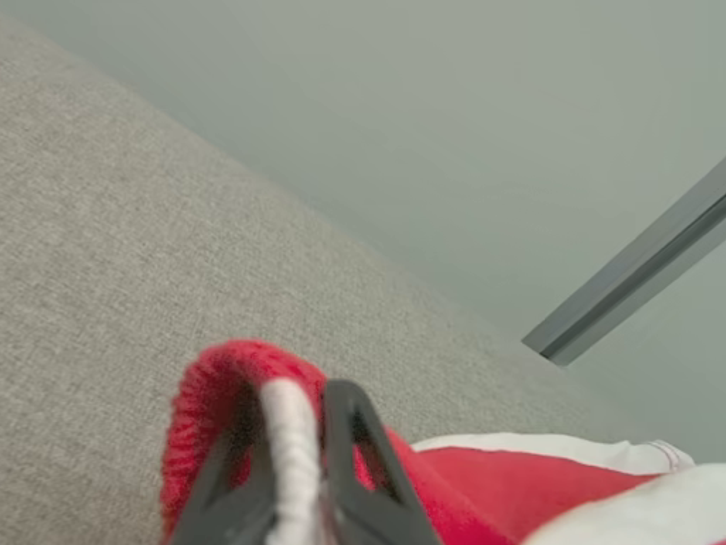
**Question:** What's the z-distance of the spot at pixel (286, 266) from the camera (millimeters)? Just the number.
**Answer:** 275

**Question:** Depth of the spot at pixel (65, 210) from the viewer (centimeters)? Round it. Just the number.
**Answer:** 21

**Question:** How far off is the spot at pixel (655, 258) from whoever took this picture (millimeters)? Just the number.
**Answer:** 637

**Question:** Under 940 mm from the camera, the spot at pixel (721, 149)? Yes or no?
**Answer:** yes

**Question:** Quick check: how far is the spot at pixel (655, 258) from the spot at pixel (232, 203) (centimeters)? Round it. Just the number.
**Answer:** 47

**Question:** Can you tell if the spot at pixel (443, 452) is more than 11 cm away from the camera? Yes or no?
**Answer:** yes

